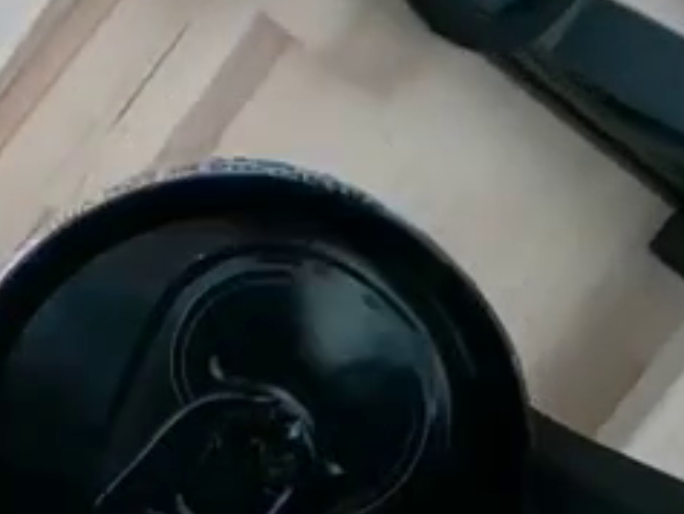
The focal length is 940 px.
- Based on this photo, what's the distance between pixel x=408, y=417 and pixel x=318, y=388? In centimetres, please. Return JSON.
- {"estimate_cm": 1}
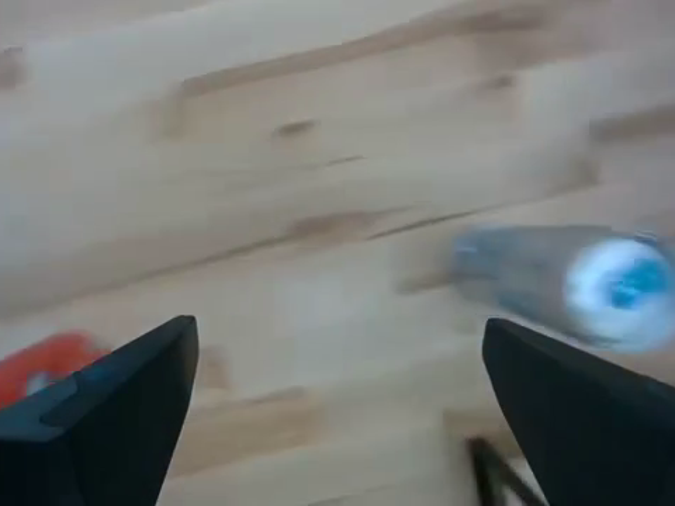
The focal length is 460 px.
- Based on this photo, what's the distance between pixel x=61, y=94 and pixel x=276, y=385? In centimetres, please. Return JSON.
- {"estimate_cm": 25}
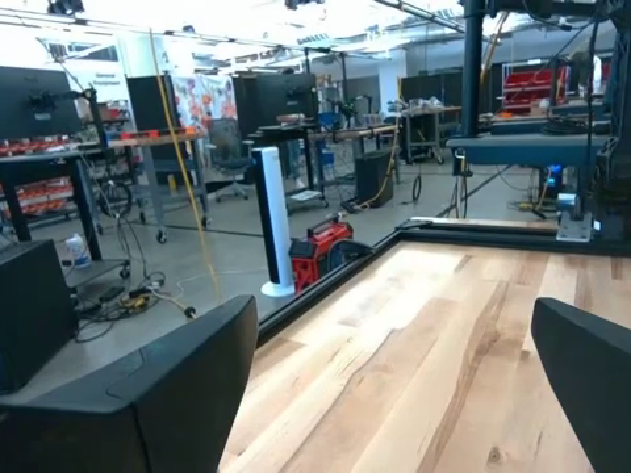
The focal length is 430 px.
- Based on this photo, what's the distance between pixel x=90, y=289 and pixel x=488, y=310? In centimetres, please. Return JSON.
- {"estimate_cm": 289}
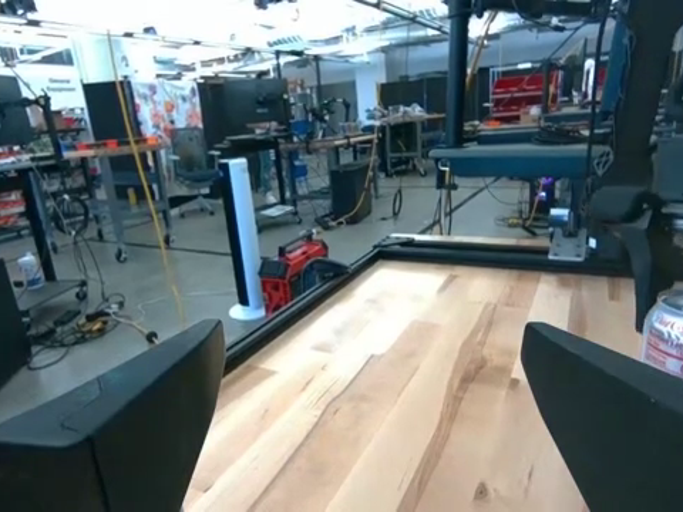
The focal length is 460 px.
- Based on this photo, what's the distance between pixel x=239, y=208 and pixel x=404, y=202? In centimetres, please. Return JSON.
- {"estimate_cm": 232}
